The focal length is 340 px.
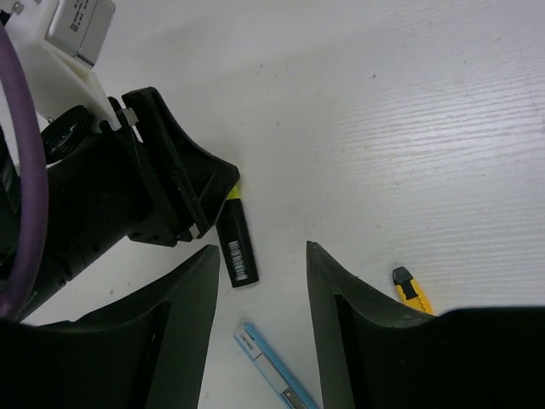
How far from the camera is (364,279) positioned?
10.06 inches

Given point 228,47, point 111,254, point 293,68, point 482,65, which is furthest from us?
point 111,254

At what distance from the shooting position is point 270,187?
0.952 feet

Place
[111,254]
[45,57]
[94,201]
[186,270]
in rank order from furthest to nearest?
1. [111,254]
2. [94,201]
3. [45,57]
4. [186,270]

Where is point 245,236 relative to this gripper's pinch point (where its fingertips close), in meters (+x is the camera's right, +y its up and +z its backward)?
(-0.019, -0.006, -0.135)

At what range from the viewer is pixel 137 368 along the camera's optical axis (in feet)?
0.206

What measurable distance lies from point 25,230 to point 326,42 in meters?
0.256

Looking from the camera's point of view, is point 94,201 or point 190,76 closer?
point 94,201

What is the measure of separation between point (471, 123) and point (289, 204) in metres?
0.147

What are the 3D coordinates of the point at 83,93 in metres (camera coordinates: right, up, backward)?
(-0.095, 0.056, -0.166)

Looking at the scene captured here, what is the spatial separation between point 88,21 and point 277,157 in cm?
16.4

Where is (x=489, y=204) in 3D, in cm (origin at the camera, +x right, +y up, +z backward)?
(14.8, 0.2, -22.9)

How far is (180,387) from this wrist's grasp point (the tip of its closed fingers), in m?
0.069

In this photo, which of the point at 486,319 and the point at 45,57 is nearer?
the point at 486,319

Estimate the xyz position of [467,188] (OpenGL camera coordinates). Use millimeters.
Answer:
(136, 13, -235)

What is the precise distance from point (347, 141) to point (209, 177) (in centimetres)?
11.3

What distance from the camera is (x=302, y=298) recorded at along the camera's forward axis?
27.2 centimetres

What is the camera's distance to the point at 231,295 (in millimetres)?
296

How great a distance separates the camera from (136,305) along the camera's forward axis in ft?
0.265

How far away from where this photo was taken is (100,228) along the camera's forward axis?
0.577 ft

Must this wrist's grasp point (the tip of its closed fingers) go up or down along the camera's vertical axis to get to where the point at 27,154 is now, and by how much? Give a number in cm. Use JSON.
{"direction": "up", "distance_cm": 3.8}

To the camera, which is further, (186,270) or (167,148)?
(167,148)

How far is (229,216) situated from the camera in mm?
285

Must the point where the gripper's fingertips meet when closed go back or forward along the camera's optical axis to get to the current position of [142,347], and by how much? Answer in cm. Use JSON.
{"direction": "back", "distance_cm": 8.4}

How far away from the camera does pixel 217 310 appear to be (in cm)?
30.0

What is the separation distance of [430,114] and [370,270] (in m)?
0.125
